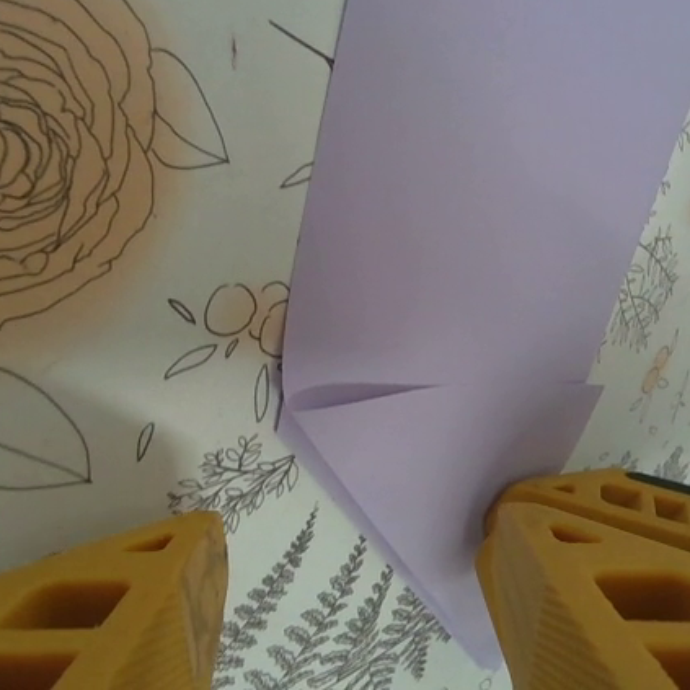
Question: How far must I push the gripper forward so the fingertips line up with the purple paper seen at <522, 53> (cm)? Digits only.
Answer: 5.1

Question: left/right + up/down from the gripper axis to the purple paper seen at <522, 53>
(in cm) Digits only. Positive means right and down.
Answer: 2.9, -6.2

